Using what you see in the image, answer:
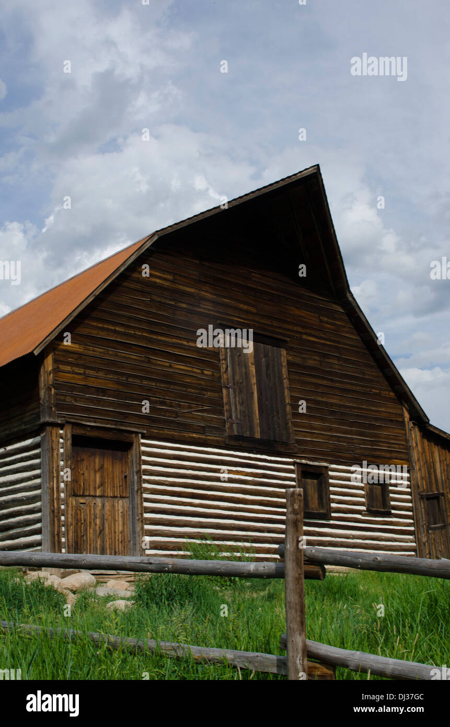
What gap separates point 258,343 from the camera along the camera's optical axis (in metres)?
16.9

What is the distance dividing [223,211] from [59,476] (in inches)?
286

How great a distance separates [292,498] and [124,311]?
31.4ft

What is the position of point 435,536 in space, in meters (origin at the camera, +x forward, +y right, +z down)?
(19.56, 5.82, 4.78)

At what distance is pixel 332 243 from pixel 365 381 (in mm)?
3792

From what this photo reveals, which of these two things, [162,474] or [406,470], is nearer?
[162,474]

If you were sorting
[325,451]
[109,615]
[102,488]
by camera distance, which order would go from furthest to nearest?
[325,451], [102,488], [109,615]

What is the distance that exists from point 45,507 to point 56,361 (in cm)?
264

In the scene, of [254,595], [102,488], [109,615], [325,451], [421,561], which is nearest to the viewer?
[421,561]

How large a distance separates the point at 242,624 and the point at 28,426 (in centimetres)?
802

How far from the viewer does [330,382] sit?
715 inches

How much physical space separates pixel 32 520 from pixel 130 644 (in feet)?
24.8

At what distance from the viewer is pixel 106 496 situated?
43.9 feet

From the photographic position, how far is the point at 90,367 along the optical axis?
13594mm

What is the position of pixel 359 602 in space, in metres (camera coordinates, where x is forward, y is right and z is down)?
(8.17, 1.56, 2.76)

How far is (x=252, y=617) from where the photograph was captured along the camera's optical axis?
22.2 feet

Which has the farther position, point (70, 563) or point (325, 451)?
point (325, 451)

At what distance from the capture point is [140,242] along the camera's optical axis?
1614 cm

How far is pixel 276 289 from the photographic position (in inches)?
701

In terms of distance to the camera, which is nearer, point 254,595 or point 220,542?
point 254,595

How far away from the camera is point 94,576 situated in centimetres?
1242

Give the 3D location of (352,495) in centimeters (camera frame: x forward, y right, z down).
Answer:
(1792, 322, 335)

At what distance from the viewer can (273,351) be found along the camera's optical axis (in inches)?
675
